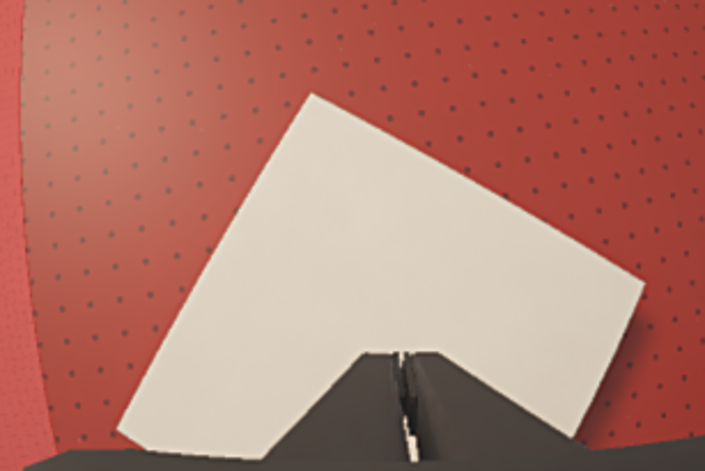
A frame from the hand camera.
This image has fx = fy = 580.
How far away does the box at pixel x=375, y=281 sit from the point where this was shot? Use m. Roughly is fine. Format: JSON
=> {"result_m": 0.21}
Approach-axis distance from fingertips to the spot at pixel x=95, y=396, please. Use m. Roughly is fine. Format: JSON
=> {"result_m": 0.08}
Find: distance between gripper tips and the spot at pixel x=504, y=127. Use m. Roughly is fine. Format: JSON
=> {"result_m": 0.15}
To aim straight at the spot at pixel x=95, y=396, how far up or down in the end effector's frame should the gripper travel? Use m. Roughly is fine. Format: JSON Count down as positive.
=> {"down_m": 0.06}
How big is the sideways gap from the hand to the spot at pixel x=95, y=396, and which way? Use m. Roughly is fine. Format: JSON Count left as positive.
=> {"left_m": 0.13}
